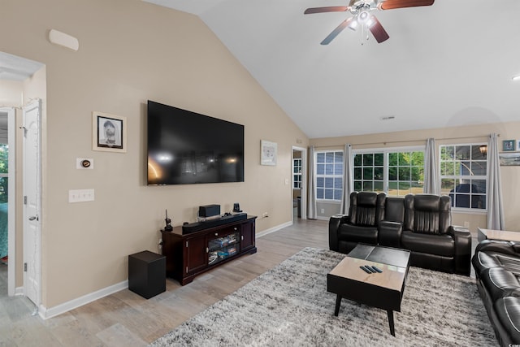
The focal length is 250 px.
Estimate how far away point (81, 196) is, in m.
2.514
